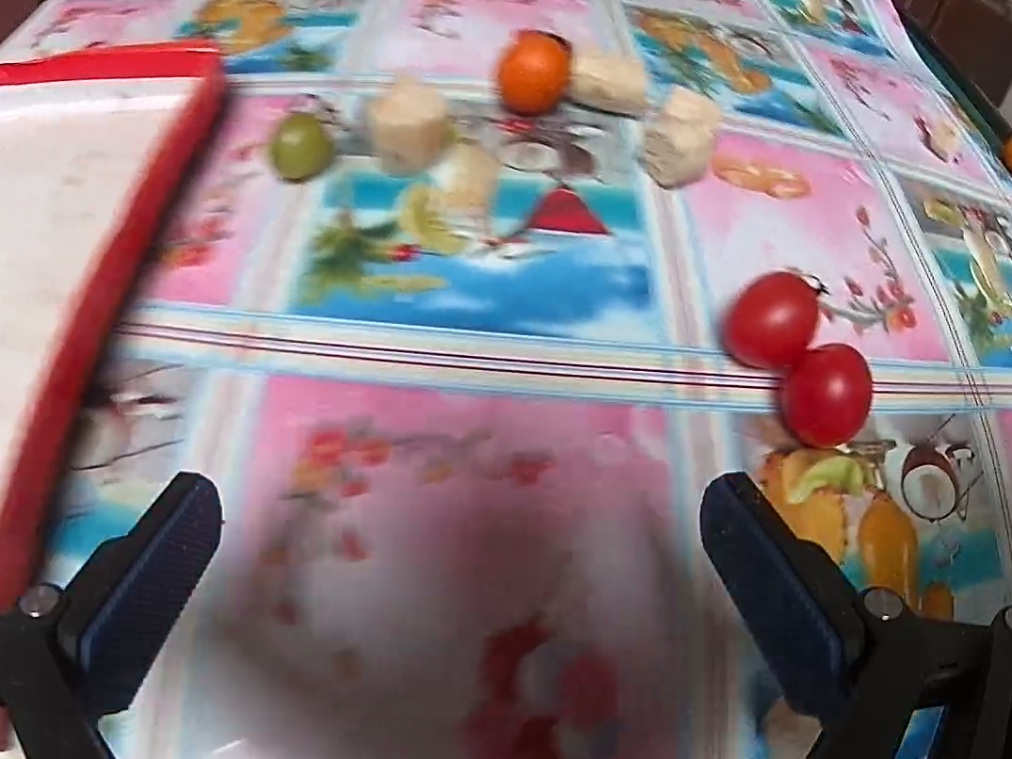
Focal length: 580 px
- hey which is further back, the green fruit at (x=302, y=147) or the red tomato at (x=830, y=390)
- the green fruit
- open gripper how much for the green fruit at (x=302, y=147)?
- roughly 2.4 cm
